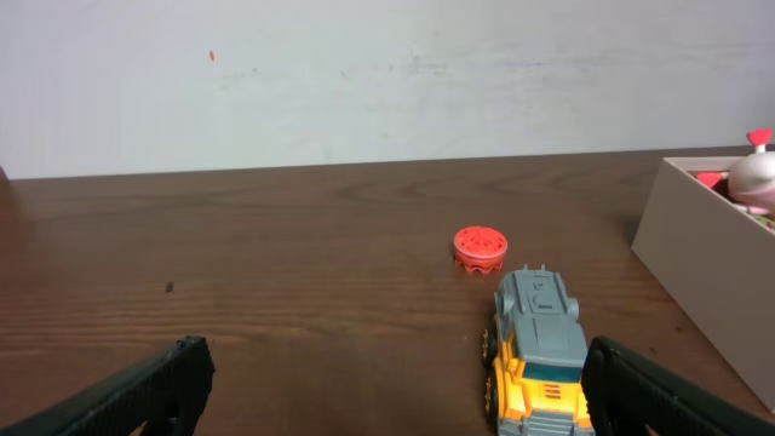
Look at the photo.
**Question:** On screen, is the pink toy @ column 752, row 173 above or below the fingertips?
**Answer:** The pink toy @ column 752, row 173 appears above the fingertips in the image.

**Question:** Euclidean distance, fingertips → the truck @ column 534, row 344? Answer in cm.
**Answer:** About 15.7 centimeters from the truck @ column 534, row 344.

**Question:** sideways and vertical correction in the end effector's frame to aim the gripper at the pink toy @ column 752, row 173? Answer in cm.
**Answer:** You'd move 29.7 centimeters right and 3.5 centimeters down.

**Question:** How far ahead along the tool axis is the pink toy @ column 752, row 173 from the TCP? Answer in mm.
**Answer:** Roughly 233 millimeters.

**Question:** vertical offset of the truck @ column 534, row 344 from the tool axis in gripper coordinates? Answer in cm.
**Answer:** Go 9.1 centimeters down.

